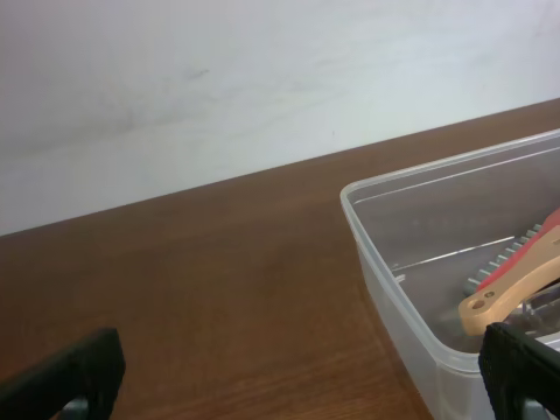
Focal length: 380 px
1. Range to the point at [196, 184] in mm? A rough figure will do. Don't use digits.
Six hundred thirty-six millimetres.
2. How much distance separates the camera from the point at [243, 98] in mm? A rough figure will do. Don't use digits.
Five hundred eighty-one millimetres.
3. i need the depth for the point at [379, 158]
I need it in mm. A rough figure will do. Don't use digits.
Five hundred eighty-three millimetres.
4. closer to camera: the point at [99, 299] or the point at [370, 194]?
The point at [370, 194].
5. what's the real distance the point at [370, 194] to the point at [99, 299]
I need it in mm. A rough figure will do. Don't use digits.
Three hundred seventeen millimetres.
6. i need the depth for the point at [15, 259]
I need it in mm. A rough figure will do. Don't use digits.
Five hundred fifty-four millimetres.
